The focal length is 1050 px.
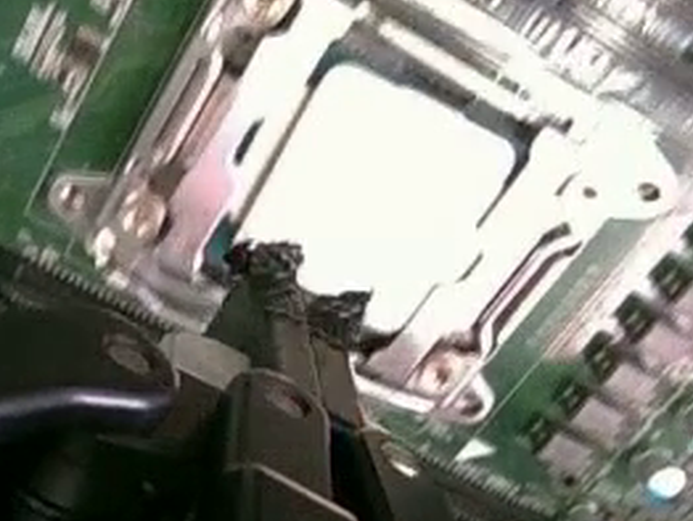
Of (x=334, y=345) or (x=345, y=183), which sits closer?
(x=334, y=345)

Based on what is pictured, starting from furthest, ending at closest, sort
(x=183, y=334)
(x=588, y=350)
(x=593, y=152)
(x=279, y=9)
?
(x=588, y=350) → (x=593, y=152) → (x=279, y=9) → (x=183, y=334)

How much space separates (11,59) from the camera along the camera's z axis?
0.189 m

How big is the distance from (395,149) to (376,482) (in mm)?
90

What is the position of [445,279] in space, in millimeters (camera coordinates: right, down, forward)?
(18, 4, 207)

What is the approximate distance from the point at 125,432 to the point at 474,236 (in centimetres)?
11.1

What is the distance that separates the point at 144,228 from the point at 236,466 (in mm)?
107

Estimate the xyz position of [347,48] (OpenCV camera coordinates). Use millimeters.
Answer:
(0, -36, 190)

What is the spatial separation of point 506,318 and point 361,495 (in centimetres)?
10.5

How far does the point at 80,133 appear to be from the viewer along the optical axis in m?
0.196

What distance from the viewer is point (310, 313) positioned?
156 millimetres

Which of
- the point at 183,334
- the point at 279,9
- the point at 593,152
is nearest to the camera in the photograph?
the point at 183,334

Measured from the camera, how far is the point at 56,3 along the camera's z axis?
0.611ft

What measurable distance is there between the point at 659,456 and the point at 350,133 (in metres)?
0.103

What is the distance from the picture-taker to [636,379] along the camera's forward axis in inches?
8.71

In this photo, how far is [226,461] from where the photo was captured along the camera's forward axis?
10.1 cm

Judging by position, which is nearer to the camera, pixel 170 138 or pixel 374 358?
pixel 170 138

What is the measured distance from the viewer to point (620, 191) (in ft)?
0.684

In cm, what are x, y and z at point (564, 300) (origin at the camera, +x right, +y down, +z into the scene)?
(4.3, 0.9, 21.9)

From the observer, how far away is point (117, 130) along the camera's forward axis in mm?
197

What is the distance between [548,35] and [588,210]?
34 millimetres

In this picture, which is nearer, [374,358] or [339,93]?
[339,93]

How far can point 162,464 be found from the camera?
0.348 ft
